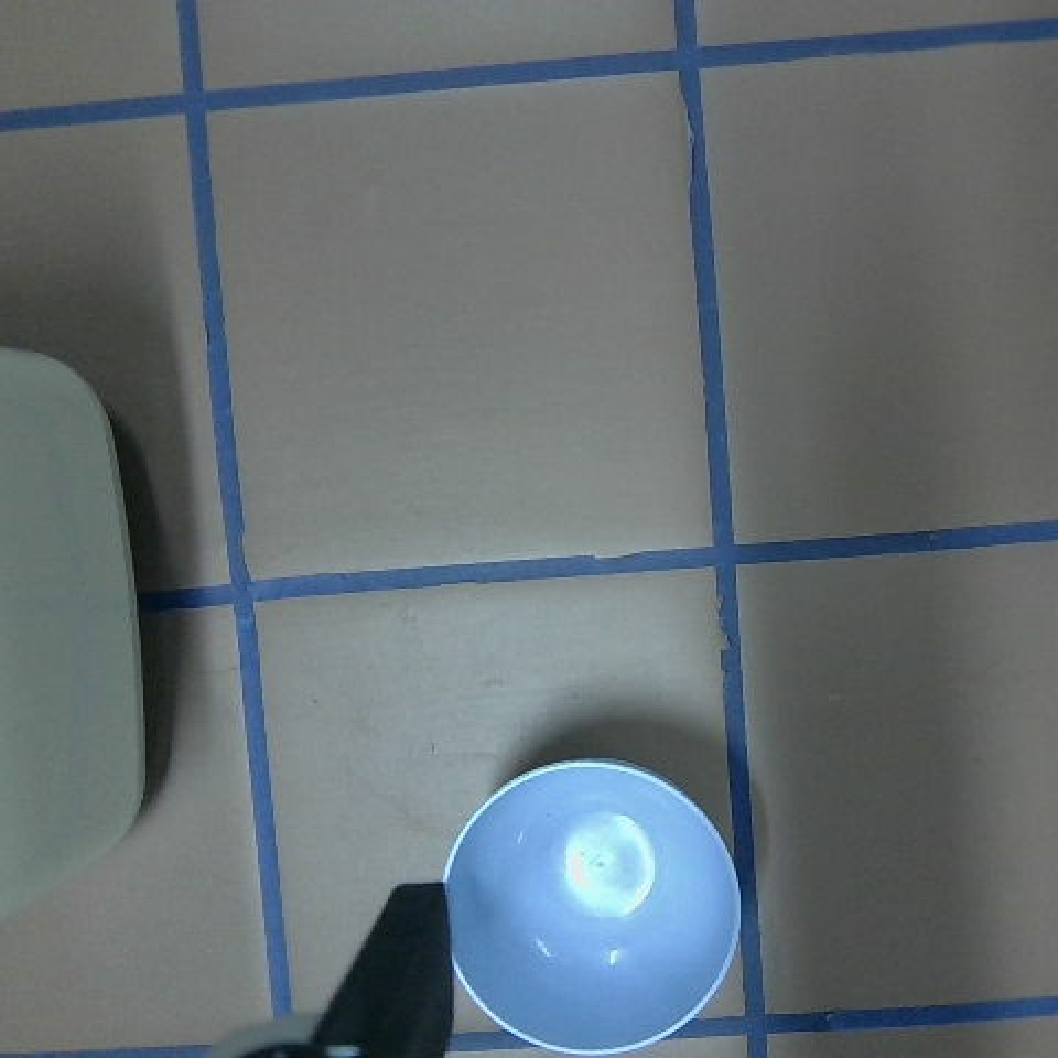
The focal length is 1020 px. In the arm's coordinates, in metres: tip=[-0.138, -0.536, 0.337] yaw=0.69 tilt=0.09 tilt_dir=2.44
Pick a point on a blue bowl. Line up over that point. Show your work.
Blue bowl: pixel (589, 876)
Going straight down, the gripper lands at: (719, 633)
Gap right in the picture: about -0.068 m
Gap up in the picture: about -0.122 m
Picture right, in the arm's axes = (cos(yaw), sin(yaw)) = (cos(0.69), sin(0.69)) = (0.771, 0.637)
Picture up, in the arm's axes = (-sin(yaw), cos(yaw)) = (-0.637, 0.771)
Move = gap right * picture right + gap up * picture up = -0.068 * (0.771, 0.637) + (-0.122) * (-0.637, 0.771) = (0.025, -0.137) m
New position = tip + move = (-0.138, -0.536) + (0.025, -0.137) = (-0.113, -0.673) m
Distance to move = sqrt(0.025^2 + (-0.137)^2) = 0.139 m
Lined up before the move (within 0.02 m)? 0.139 >= 0.02, so no
